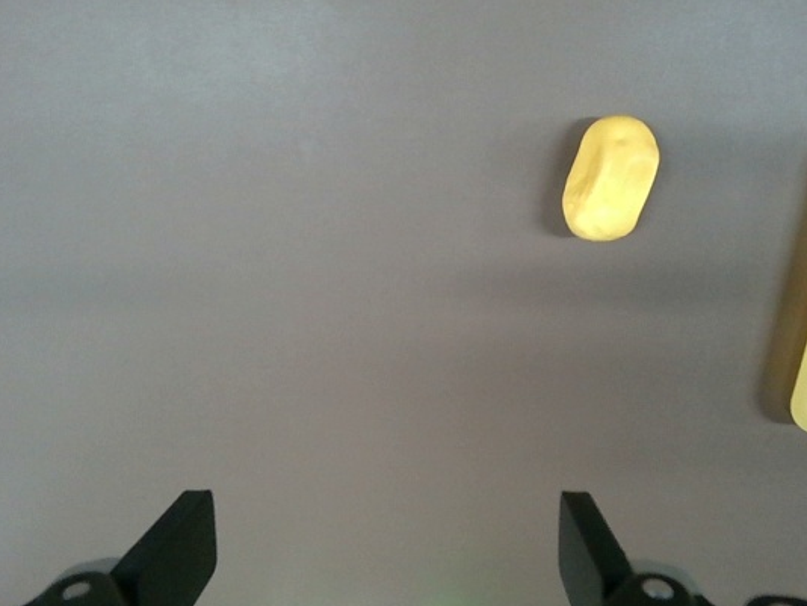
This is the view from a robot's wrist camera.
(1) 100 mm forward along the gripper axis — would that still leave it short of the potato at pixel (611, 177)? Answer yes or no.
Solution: Yes.
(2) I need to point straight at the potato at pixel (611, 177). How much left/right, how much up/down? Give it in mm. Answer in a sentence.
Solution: Jog 139 mm right and 131 mm up.
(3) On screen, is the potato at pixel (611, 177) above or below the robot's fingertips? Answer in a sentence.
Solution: In the 2D image, the potato at pixel (611, 177) is above the robot's fingertips.
